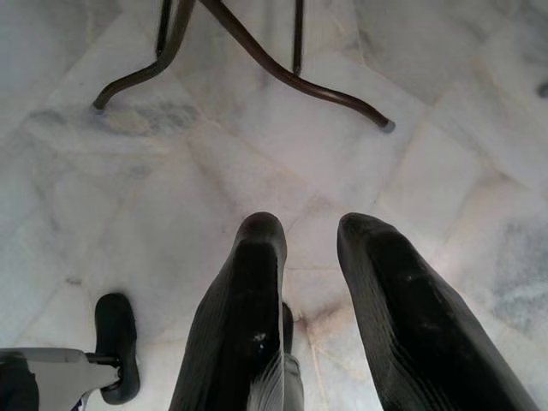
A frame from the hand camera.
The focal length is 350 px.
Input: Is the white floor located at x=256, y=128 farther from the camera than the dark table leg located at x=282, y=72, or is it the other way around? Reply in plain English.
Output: Looks like the white floor.
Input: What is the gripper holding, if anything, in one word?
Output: Nothing
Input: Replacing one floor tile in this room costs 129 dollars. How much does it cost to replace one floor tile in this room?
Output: Replacing one floor tile costs 129 dollars.
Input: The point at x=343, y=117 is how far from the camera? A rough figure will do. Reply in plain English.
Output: It's 737mm away.
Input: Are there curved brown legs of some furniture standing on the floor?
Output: Yes, curved brown furniture legs are visible at the top of the photo.
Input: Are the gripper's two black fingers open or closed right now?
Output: Open, with a gap between them
